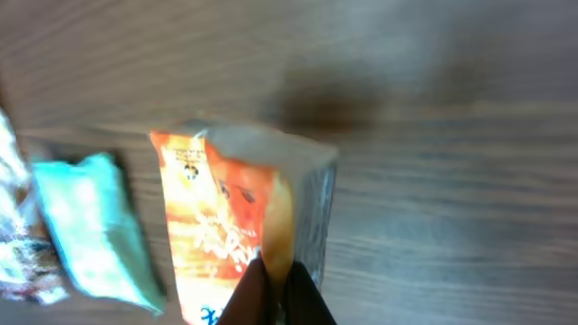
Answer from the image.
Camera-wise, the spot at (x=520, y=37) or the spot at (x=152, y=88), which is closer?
The spot at (x=520, y=37).
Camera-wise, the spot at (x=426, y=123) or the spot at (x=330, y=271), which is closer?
The spot at (x=426, y=123).
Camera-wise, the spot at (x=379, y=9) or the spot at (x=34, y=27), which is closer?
The spot at (x=379, y=9).
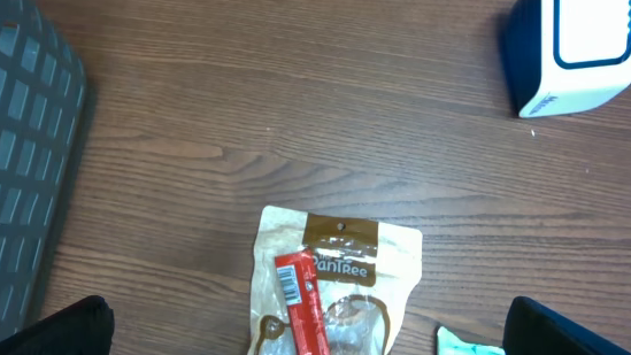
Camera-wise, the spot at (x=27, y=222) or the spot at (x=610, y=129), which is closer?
The spot at (x=27, y=222).
